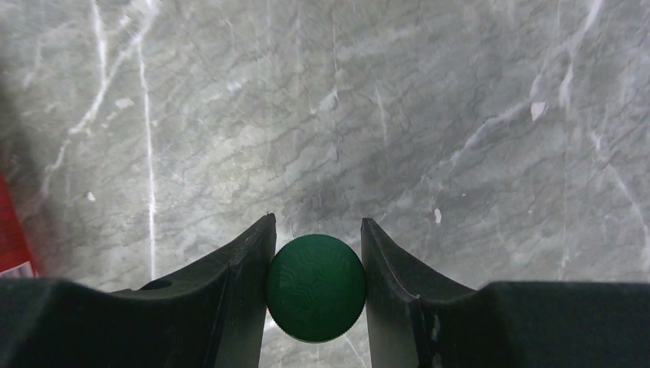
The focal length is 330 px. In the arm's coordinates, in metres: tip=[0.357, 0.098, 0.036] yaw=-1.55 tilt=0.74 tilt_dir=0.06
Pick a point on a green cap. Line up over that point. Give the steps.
Green cap: at (316, 275)
Going straight down, the gripper lands at: (318, 224)
Gap right in the image ≈ 0.003 m
Gap up in the image ≈ -0.009 m
Image right, in the arm's axes = (cos(yaw), sin(yaw)) = (cos(-1.55), sin(-1.55)) = (0.021, -1.000)
Image up, in the arm's axes = (-sin(yaw), cos(yaw)) = (1.000, 0.021)
Move = gap right · image right + gap up · image up = 0.003 · (0.021, -1.000) + (-0.009) · (1.000, 0.021) = (-0.009, -0.003) m
New position = tip + move = (0.357, 0.098) + (-0.009, -0.003) = (0.348, 0.095) m
Distance to move = √((-0.009)² + (-0.003)²) = 0.009 m
Lined up already (within 0.02 m)? 0.009 < 0.02, so yes
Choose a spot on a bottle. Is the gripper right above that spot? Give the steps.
Bottle: at (17, 261)
Going straight down, the gripper lands at: (318, 224)
Gap right in the image ≈ -0.152 m
Gap up in the image ≈ -0.022 m
Image right, in the arm's axes = (cos(yaw), sin(yaw)) = (cos(-1.55), sin(-1.55)) = (0.021, -1.000)
Image up, in the arm's axes = (-sin(yaw), cos(yaw)) = (1.000, 0.021)
Move = gap right · image right + gap up · image up = -0.152 · (0.021, -1.000) + (-0.022) · (1.000, 0.021) = (-0.025, 0.152) m
New position = tip + move = (0.357, 0.098) + (-0.025, 0.152) = (0.332, 0.250) m
Distance to move = √((-0.025)² + 0.152²) = 0.154 m
Lined up (within 0.02 m)? 0.154 ≥ 0.02, so no
